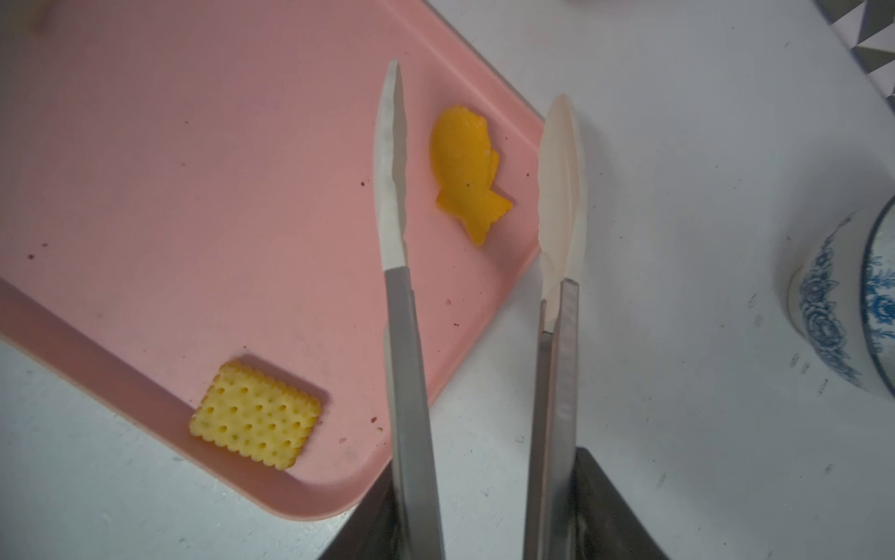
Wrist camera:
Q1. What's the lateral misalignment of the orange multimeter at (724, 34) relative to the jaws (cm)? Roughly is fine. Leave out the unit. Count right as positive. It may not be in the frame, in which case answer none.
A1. none

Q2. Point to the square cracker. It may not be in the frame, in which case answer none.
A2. (255, 416)

